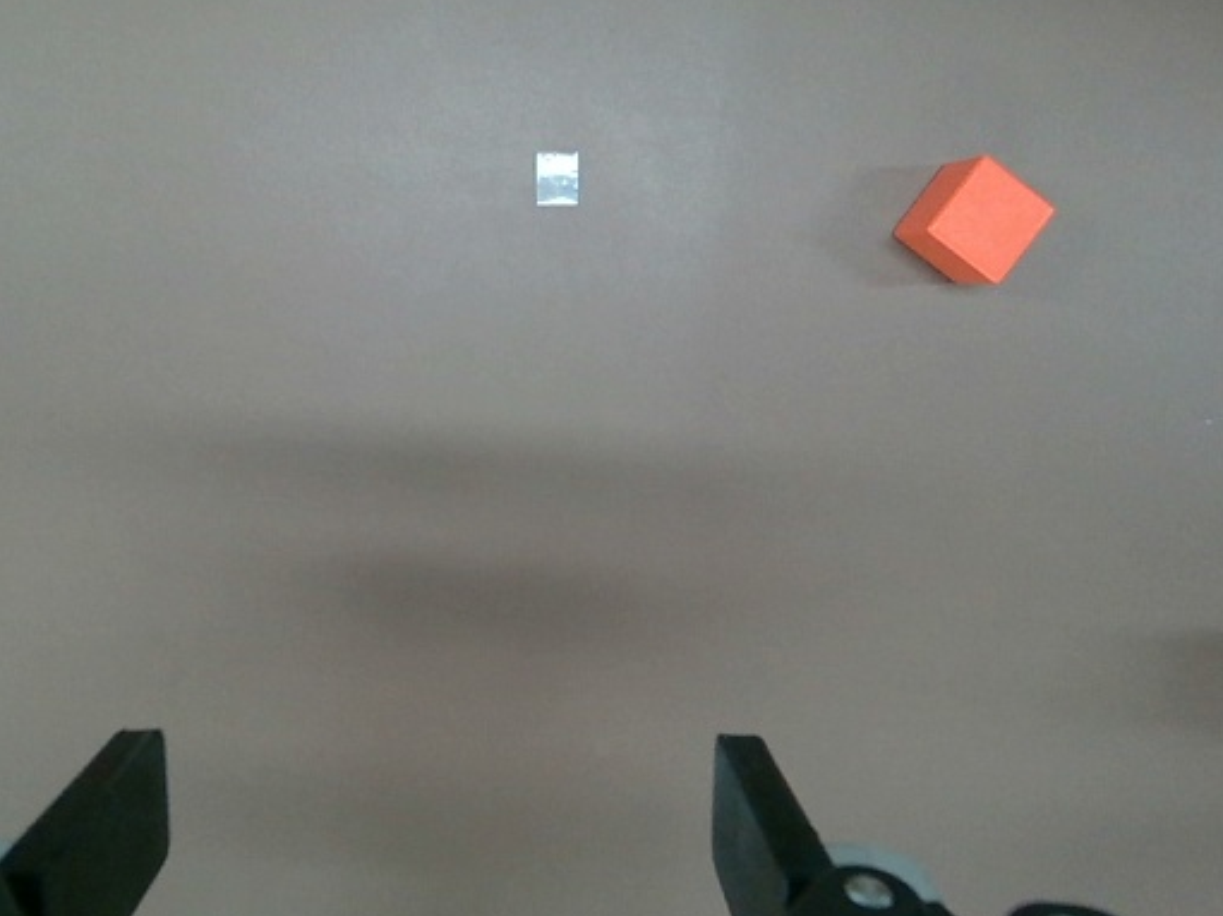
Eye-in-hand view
1. Do you know how wide the orange cube is in mm?
62 millimeters
2. Need depth of the orange cube from the camera. I need it in mm.
484 millimeters
